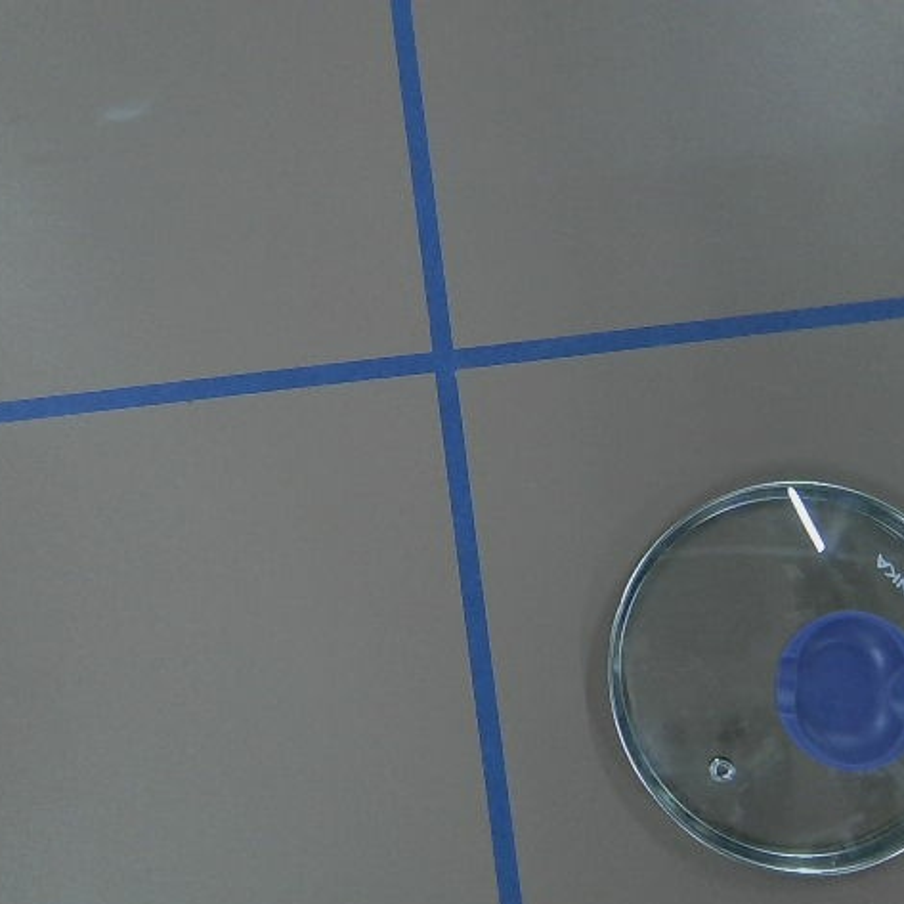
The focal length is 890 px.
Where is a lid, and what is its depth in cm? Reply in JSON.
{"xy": [805, 654], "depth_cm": 36.5}
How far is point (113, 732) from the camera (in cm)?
41.8
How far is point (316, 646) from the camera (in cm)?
42.0
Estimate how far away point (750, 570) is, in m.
0.42
